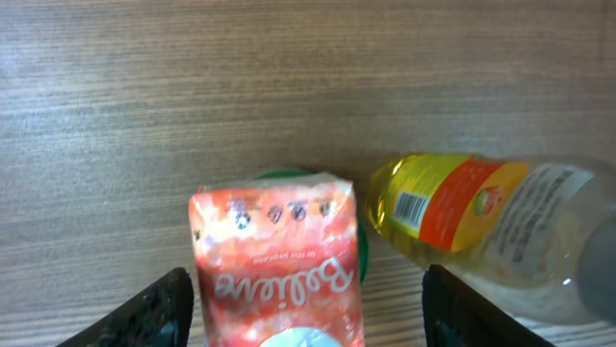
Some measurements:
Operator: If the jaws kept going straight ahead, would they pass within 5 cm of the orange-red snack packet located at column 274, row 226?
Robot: Yes
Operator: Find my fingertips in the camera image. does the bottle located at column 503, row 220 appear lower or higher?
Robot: Higher
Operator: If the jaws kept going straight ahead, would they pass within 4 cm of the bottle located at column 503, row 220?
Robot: No
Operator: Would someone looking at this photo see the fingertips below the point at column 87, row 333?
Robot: No
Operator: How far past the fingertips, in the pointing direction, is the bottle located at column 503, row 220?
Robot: 1.3 cm
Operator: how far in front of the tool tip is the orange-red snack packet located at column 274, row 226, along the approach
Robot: 0.6 cm
